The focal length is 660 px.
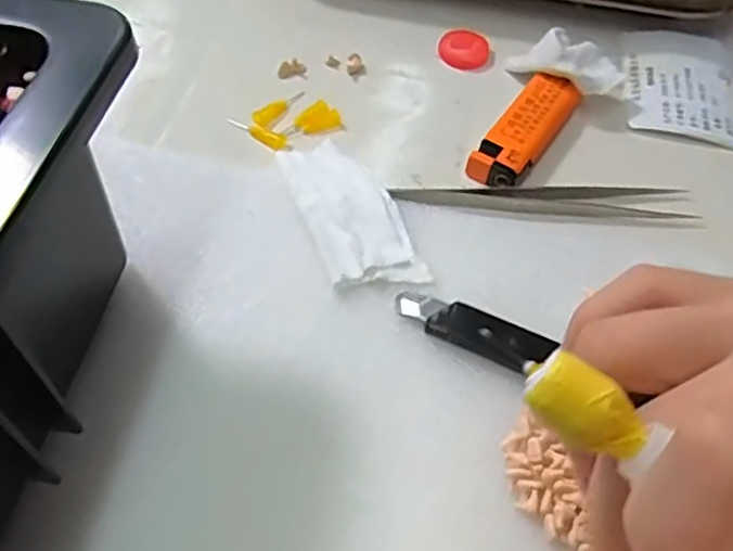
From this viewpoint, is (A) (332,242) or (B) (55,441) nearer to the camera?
(B) (55,441)

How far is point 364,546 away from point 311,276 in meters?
0.095

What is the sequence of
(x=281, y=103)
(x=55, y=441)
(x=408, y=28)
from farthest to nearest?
(x=408, y=28) > (x=281, y=103) > (x=55, y=441)

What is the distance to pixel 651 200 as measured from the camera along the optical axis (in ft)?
0.936

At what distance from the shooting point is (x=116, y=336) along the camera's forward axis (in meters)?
0.231

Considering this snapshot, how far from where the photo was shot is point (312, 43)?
1.101 feet

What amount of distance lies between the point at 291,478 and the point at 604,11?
0.917 feet

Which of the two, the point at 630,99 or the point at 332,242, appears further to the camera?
the point at 630,99

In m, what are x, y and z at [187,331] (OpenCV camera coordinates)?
(-0.063, 0.020, 0.234)

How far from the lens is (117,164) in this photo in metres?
0.273

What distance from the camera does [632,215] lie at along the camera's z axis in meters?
0.281

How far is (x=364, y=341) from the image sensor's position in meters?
0.236

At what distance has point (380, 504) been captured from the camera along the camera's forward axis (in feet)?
0.692

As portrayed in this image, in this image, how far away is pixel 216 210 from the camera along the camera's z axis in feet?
0.872

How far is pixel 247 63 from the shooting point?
12.95 inches

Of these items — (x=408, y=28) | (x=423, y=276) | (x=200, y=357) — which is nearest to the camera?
(x=200, y=357)

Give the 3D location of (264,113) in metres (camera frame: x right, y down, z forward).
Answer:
(-0.046, -0.074, 0.301)

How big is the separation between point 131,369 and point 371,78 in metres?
0.182

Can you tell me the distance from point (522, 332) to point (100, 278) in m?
0.146

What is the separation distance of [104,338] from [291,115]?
13.2cm

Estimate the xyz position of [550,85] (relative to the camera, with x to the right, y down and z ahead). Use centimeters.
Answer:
(8.5, -8.8, 30.8)

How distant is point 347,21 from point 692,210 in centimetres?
19.3
